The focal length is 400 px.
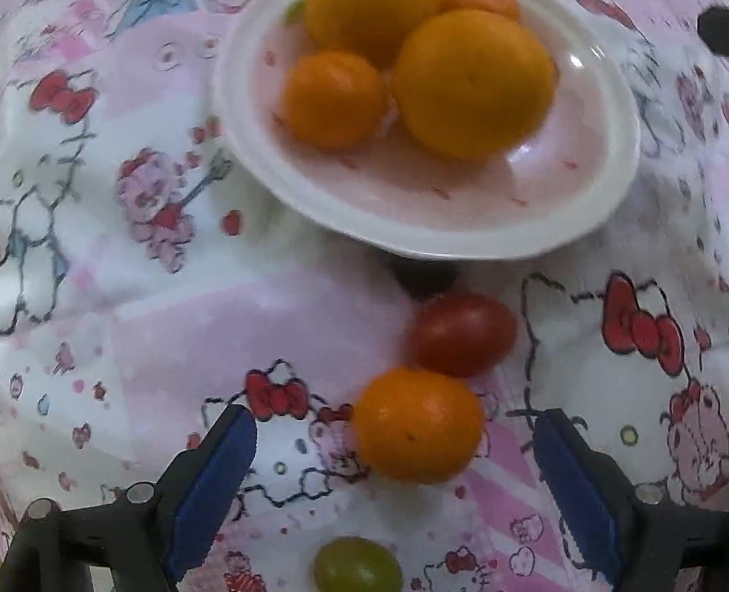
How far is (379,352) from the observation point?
0.146m

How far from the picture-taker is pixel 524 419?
0.143 meters

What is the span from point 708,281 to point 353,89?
0.192 m

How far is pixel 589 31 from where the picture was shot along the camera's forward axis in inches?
6.15

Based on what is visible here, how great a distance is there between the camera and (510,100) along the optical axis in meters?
0.122

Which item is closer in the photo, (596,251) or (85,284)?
(85,284)

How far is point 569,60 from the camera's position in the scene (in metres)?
0.167

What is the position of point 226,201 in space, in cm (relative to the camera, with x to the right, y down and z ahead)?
(-5.5, -3.8, 14.9)

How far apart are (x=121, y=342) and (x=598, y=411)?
0.194 metres

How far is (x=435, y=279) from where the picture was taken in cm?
15.1

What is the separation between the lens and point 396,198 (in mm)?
153

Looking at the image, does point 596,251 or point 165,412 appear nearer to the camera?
point 165,412

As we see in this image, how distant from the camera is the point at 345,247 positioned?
5.88 inches

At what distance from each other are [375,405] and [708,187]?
0.225 m

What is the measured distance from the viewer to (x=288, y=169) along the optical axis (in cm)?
13.6

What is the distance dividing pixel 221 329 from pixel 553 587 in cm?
17.0

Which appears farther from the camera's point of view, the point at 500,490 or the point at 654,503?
the point at 500,490

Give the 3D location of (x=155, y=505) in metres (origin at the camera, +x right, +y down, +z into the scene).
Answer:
(-0.044, 0.042, 0.065)

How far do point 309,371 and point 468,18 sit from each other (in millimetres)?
144

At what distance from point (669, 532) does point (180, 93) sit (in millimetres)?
218

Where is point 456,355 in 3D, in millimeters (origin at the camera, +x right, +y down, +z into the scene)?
(31, 20, 132)
